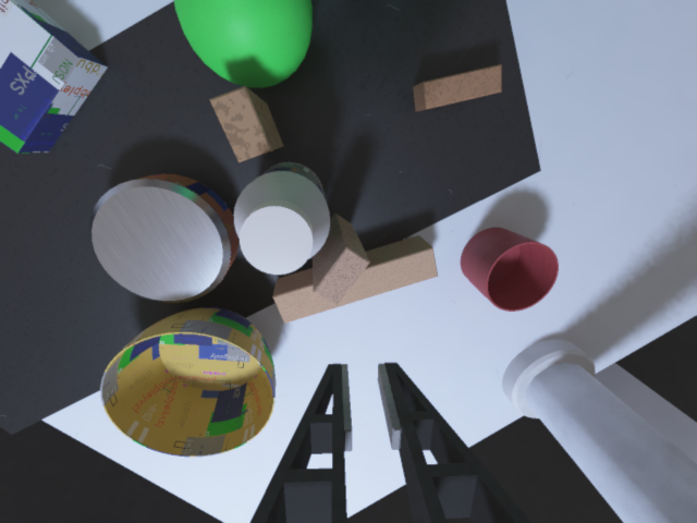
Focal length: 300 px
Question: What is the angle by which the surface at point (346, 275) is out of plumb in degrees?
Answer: 90°.

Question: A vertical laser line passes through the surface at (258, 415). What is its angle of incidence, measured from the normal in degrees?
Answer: 83°.

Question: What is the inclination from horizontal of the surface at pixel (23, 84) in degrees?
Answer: 0°.

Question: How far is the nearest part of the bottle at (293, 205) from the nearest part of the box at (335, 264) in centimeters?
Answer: 1.0 cm.

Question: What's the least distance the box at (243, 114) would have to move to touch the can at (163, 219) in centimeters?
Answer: 4.2 cm.

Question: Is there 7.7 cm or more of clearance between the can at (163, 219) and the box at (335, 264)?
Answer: No.

